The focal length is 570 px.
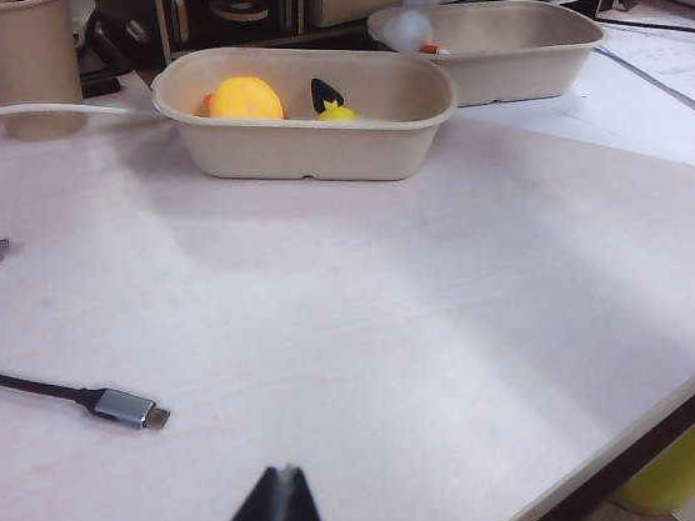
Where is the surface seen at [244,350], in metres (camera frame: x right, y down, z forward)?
(-0.047, 0.041, 0.257)

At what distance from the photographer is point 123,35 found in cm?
46.9

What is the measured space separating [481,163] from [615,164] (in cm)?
9.2

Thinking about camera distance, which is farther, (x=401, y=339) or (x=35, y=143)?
(x=35, y=143)

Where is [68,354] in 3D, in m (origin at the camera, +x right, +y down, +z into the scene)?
(-0.124, 0.041, 0.251)

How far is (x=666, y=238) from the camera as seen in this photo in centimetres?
33.2

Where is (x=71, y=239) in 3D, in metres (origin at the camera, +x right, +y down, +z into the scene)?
(-0.152, -0.012, 0.312)

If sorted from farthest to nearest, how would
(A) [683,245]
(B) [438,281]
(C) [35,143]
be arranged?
(C) [35,143] > (A) [683,245] > (B) [438,281]

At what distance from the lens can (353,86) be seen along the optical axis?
0.411 m

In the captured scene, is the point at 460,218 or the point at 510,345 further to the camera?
the point at 460,218

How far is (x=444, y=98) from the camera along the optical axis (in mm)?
367

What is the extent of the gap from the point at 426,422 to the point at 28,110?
0.315 m

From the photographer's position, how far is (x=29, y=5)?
33.1cm

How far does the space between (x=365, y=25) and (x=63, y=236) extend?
11.72 inches

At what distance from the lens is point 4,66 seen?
0.351 metres

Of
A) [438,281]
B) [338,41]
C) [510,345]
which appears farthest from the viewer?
[338,41]

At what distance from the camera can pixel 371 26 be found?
44.3 centimetres

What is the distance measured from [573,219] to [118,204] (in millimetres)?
273

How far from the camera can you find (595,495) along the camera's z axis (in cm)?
23.3

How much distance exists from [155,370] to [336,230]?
0.424 feet

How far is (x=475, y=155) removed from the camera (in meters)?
0.397

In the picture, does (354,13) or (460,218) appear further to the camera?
(354,13)

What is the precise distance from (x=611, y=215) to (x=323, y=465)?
239mm
